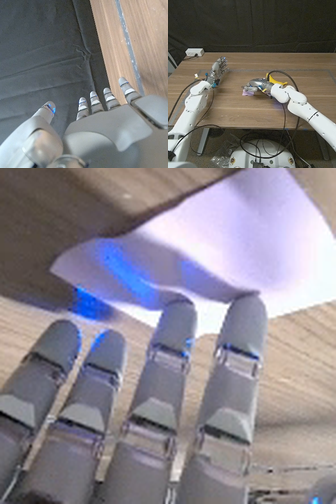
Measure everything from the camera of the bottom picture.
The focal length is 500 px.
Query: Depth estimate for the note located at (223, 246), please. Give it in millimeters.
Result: 153 millimeters
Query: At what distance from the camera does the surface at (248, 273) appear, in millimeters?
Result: 166 millimeters
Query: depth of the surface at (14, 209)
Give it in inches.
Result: 5.5 inches
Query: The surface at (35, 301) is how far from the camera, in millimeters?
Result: 188 millimeters
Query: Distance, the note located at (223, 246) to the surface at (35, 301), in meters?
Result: 0.075 meters
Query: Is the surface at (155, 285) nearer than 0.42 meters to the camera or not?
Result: Yes
